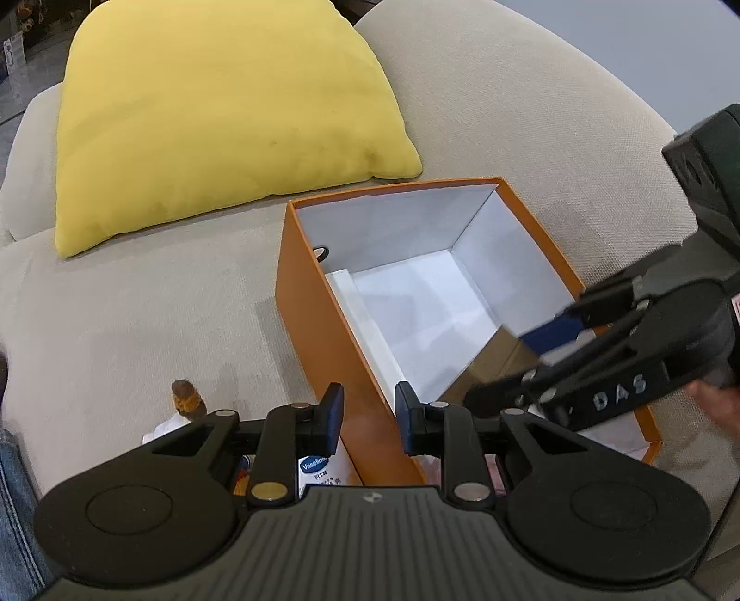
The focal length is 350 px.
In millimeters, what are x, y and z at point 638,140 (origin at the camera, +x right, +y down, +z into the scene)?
(238, -148, 215)

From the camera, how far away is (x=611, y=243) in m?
0.25

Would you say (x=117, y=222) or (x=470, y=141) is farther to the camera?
(x=470, y=141)

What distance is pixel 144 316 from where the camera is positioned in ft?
0.79

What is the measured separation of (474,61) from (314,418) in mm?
416

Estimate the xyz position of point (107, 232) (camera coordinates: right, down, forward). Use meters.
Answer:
(-0.254, -0.069, 0.251)

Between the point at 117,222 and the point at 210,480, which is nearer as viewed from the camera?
the point at 210,480

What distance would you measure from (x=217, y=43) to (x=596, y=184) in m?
0.40

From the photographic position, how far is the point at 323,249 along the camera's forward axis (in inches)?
9.98

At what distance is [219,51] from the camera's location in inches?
9.98

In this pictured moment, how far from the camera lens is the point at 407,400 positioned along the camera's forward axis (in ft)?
0.38

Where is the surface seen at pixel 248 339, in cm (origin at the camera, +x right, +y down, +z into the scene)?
(-9.8, 2.7, 25.7)

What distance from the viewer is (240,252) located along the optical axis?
29.4 centimetres

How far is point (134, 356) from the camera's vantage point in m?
0.22

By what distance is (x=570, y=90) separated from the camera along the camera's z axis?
25.3 cm

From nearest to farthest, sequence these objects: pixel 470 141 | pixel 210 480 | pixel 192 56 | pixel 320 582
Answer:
1. pixel 320 582
2. pixel 210 480
3. pixel 192 56
4. pixel 470 141

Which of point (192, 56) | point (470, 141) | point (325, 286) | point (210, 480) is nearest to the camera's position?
point (210, 480)

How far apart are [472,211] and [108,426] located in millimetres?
371

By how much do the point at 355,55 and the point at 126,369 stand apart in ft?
1.31

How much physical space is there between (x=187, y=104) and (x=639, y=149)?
41.6cm

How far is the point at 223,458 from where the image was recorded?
0.07 m

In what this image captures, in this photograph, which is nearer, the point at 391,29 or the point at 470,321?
the point at 470,321

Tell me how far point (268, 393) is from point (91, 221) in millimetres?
242
